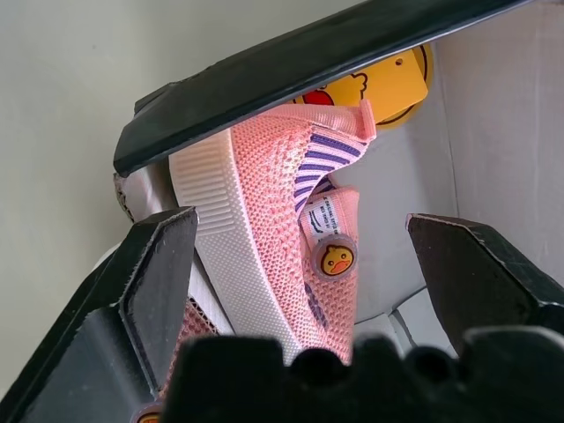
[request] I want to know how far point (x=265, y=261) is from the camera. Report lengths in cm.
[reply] It's about 11.8 cm away.
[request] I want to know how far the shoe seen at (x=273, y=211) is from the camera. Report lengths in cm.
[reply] It's about 11.5 cm away.
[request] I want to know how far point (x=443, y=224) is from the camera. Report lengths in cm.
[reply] It's about 8.6 cm away.
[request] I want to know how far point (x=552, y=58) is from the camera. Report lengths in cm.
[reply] It's about 13.0 cm away.
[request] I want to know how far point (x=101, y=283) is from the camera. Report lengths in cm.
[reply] It's about 6.4 cm away.
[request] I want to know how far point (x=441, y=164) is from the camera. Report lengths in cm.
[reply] It's about 20.2 cm away.
